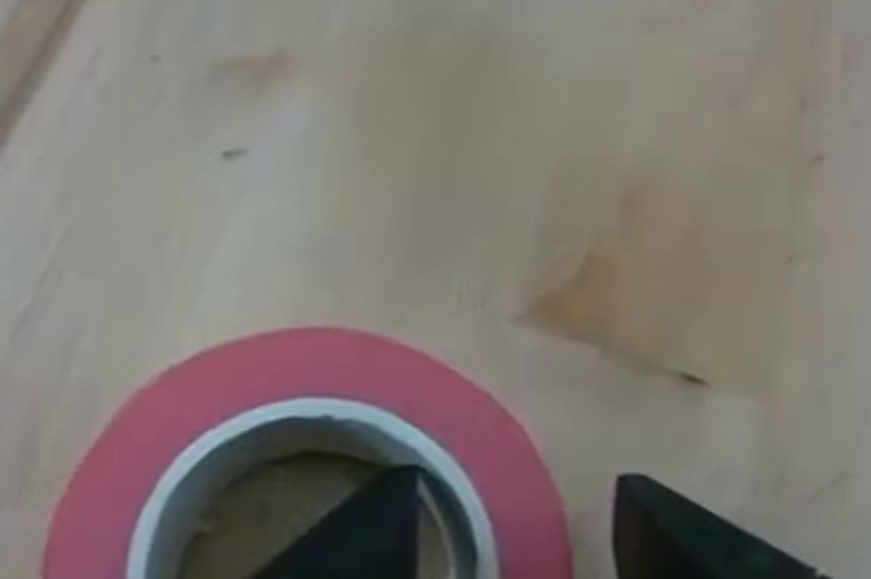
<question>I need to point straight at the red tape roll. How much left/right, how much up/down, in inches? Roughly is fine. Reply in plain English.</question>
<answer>1 in to the left and 1 in up to line up with the red tape roll.</answer>
